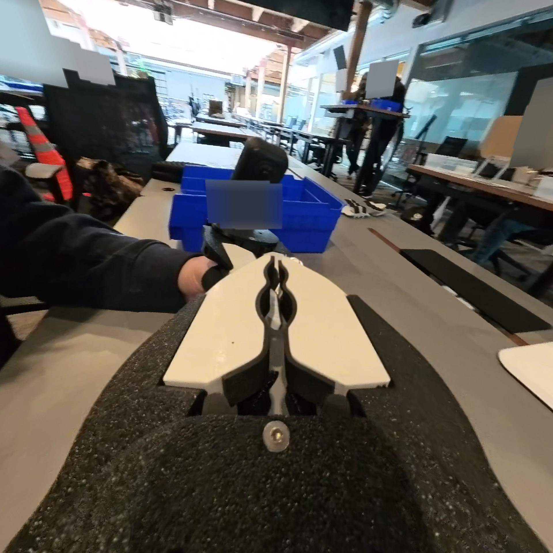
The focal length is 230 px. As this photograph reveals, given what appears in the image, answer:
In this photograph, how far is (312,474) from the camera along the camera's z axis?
43 millimetres

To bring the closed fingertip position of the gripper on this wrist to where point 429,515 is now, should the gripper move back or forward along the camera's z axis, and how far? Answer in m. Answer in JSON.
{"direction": "back", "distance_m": 0.104}

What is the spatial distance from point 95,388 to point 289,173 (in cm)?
113.9

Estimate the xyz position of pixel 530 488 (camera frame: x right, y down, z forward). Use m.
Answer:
(0.198, 0.166, 0.181)

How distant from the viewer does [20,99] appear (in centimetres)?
228.1

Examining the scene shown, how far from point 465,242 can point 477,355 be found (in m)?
2.38

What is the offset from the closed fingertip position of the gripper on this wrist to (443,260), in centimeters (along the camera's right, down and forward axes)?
(37.3, -2.5, 37.5)

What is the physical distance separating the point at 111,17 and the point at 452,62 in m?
6.76

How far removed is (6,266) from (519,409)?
55.6cm

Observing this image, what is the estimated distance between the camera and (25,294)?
26.9 cm

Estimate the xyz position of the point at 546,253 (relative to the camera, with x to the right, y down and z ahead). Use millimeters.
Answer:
(3324, -289, 2859)

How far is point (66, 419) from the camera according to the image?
177mm

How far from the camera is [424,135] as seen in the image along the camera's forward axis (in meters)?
3.22

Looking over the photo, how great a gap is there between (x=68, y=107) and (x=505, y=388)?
5.593 feet

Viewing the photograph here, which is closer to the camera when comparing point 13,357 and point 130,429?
point 130,429

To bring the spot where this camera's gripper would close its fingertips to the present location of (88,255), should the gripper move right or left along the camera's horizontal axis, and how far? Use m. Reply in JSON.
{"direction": "left", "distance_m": 0.212}

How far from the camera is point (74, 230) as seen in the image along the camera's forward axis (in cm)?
27.0

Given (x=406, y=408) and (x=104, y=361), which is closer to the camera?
(x=406, y=408)

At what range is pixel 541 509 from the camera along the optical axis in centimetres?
17.1

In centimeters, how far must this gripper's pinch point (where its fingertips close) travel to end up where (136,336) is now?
19.7

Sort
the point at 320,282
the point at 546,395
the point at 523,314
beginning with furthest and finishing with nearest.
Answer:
the point at 523,314 → the point at 546,395 → the point at 320,282

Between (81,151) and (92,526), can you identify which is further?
(81,151)

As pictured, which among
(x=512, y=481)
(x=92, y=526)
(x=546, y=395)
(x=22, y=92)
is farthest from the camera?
(x=22, y=92)

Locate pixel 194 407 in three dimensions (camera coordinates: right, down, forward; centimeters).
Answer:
(-2.0, 3.3, 5.8)

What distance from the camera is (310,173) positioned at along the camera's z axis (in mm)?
1228

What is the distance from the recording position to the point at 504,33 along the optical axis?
10.777 ft

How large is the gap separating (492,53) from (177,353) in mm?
5713
